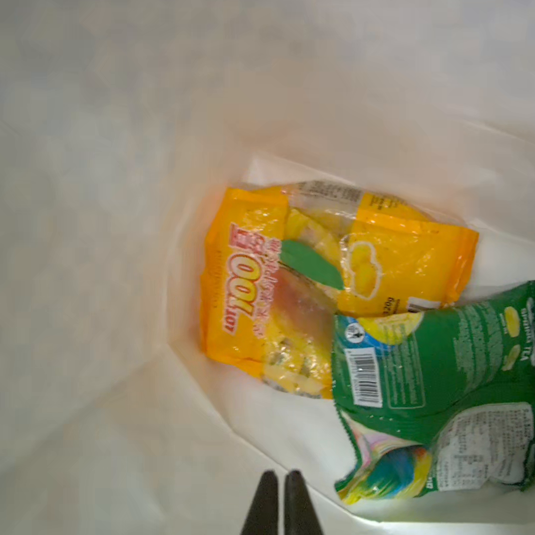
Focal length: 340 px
* **left/right shift for the yellow-orange plastic packet near (315, 248):** right by 17 millimeters
* **Wrist camera up/down from the gripper axis toward the yellow-orange plastic packet near (315, 248):** up
* **left or right from the gripper to the green packet near (448, 382):** right
* **the yellow-orange plastic packet near (315, 248) forward separation from the jaw tips along the gripper's axis:** 147 millimeters
